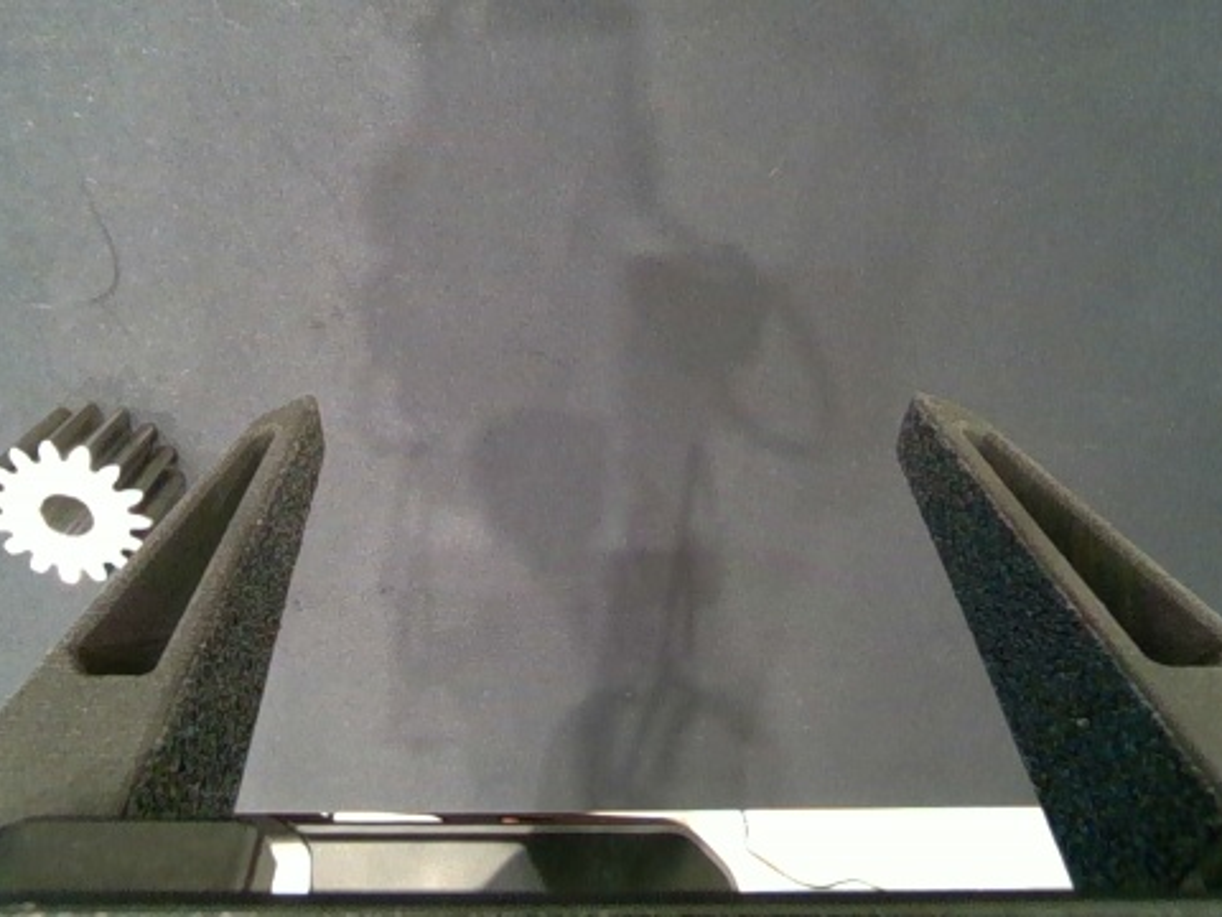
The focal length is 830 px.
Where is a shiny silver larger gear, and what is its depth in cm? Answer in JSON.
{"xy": [85, 485], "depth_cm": 24.7}
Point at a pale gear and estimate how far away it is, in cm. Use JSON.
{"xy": [80, 556], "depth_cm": 25.9}
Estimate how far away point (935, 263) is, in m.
0.257
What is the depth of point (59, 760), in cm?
6.8
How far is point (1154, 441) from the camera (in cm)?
28.8
